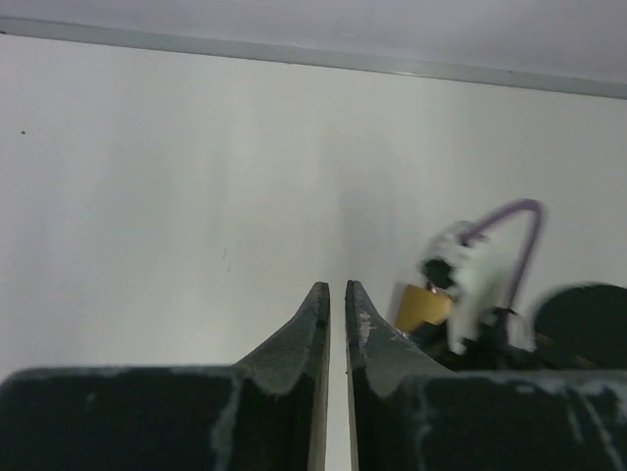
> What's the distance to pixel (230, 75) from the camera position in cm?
51.7
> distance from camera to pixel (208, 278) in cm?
46.4
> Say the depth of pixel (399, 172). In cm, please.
50.0
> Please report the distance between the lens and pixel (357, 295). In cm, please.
12.9
